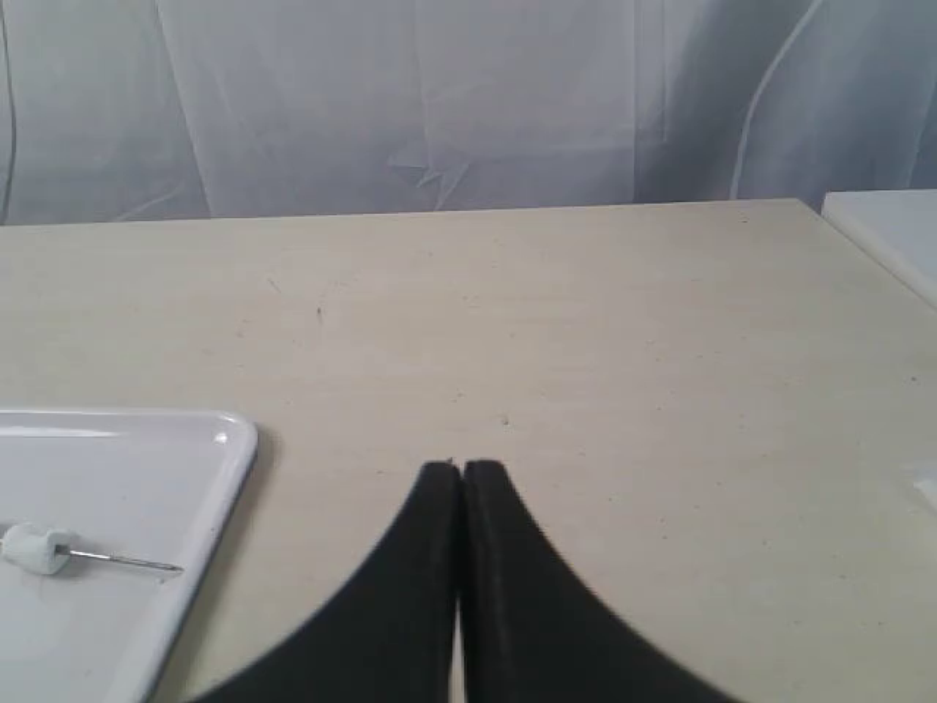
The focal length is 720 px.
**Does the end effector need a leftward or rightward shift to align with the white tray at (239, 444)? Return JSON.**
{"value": "left"}

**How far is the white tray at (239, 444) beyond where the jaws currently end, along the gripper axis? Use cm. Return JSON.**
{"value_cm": 24.9}

